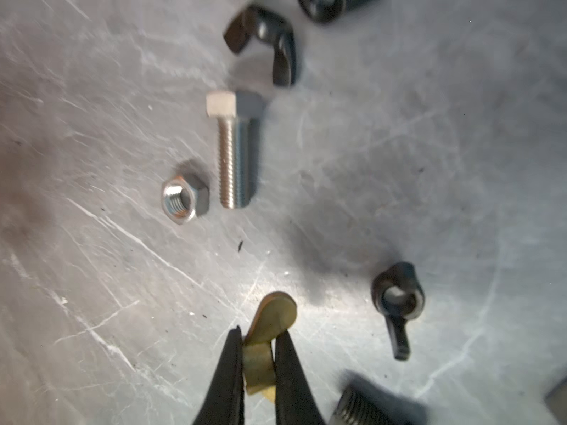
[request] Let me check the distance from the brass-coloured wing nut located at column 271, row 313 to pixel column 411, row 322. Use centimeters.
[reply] 7 centimeters
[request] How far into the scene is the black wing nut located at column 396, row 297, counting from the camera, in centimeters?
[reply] 11 centimeters
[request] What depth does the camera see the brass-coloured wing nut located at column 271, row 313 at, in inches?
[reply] 4 inches
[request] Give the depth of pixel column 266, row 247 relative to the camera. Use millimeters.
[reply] 128 millimeters
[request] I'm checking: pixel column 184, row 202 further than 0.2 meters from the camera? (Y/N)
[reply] N
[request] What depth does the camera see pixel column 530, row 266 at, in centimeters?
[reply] 10 centimeters
